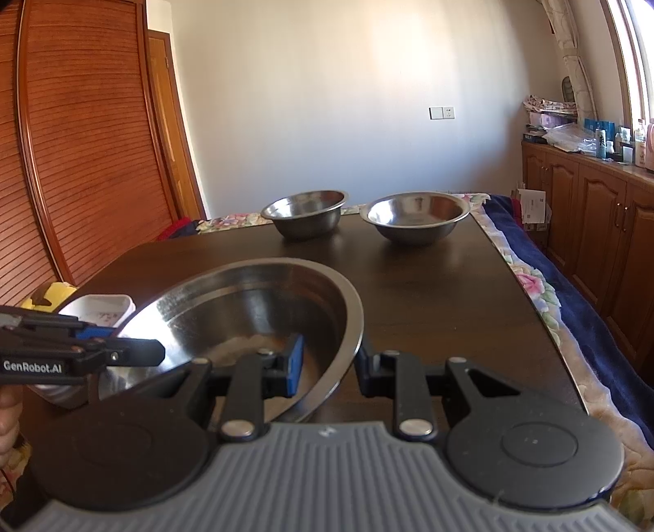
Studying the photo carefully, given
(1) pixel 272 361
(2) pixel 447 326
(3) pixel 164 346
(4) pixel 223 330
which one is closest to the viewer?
(1) pixel 272 361

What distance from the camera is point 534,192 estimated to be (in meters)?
1.542

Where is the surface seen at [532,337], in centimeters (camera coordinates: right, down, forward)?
(14.5, 4.9, 17.6)

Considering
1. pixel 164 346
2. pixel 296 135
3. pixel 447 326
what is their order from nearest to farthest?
pixel 164 346 < pixel 447 326 < pixel 296 135

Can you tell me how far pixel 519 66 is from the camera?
1.416m

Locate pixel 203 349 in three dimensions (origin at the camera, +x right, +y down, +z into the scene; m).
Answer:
(-0.080, 0.051, 0.175)

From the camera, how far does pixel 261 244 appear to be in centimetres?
42.0

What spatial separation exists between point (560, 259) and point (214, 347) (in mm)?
1830

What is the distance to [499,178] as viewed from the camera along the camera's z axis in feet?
6.016

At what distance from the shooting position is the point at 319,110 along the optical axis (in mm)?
1869

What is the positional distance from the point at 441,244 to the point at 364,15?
2.035m

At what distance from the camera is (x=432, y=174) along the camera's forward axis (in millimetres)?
1935

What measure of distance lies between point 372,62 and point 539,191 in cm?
136.0

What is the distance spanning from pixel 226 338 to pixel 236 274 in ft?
0.136

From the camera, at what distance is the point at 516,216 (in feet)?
3.550

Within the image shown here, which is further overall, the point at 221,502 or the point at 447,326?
the point at 447,326

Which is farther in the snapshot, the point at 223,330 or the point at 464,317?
the point at 464,317

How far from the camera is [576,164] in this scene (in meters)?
1.045

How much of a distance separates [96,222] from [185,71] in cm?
171.5

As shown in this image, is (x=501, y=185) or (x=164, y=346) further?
(x=501, y=185)

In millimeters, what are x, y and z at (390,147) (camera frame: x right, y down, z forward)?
(414, -818, 1906)

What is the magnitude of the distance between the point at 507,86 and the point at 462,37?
452 mm

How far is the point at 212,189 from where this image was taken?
2281 millimetres
